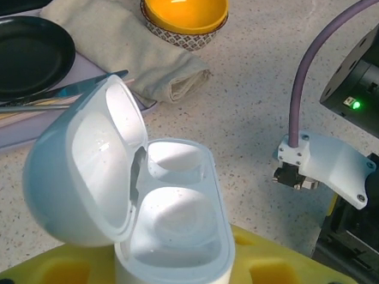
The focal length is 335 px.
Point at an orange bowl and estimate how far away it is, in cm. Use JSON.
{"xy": [185, 1], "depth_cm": 47.5}
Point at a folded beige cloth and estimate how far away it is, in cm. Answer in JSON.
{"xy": [123, 33], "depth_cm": 44.8}
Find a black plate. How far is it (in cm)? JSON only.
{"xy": [12, 56], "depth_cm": 42.8}
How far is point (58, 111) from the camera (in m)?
0.397
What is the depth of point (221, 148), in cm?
39.6
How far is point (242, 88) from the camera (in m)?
0.454
